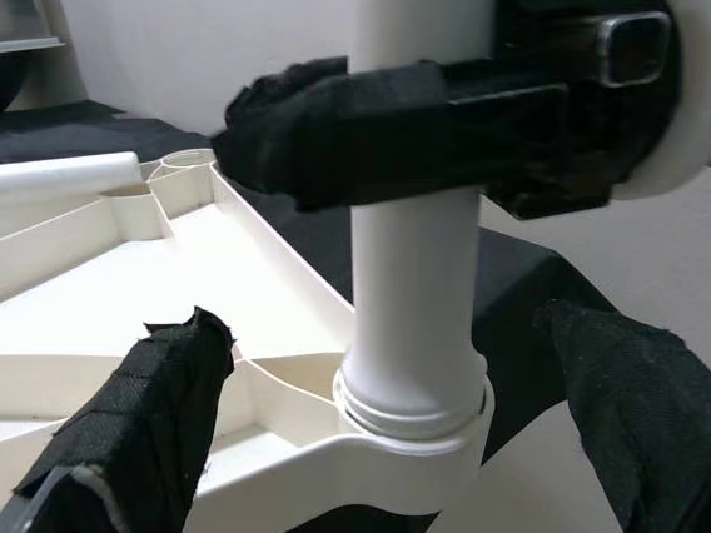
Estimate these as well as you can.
What depth would a depth sensor at the camera report for the spot at pixel <627, 531>? (in meters)
~0.071 metres
What depth would a depth sensor at the camera report for the spot at pixel <192, 323>? (in meters)
~0.097 metres
What depth would a depth sensor at the camera report for the spot at pixel <610, 345>? (in meters)
~0.081 metres
